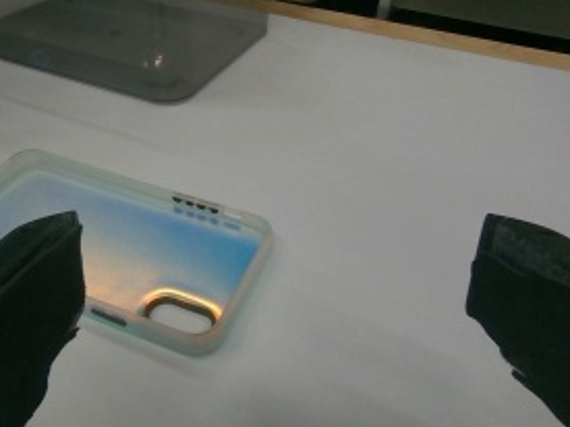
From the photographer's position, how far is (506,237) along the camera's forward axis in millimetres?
84

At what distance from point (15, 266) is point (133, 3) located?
23.2 cm

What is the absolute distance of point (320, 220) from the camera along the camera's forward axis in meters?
0.226

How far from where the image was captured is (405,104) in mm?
320

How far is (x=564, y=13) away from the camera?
4.986ft

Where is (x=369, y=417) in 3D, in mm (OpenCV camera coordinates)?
(28, 69, 156)

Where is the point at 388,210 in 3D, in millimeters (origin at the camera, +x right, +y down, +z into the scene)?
(52, -2, 237)

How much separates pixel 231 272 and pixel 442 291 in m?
0.090

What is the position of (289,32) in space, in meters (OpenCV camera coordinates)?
(0.003, -0.161, 0.401)

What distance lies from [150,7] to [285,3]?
0.284 m

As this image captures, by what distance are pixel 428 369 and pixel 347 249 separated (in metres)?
0.062

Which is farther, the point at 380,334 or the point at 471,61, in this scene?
the point at 471,61

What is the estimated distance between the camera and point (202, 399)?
153mm

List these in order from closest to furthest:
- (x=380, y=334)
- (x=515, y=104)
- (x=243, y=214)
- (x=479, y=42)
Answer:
(x=380, y=334) < (x=243, y=214) < (x=515, y=104) < (x=479, y=42)

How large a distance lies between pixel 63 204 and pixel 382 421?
0.172 meters

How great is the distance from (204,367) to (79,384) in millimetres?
44

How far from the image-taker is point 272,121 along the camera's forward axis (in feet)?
0.948

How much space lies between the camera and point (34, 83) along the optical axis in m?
0.299

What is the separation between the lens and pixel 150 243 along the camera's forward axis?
0.202 m

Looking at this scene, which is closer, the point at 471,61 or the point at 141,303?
the point at 141,303

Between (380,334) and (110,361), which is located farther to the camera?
(380,334)

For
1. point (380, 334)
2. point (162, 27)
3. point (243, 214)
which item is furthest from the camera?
point (162, 27)

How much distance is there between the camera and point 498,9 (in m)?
1.566
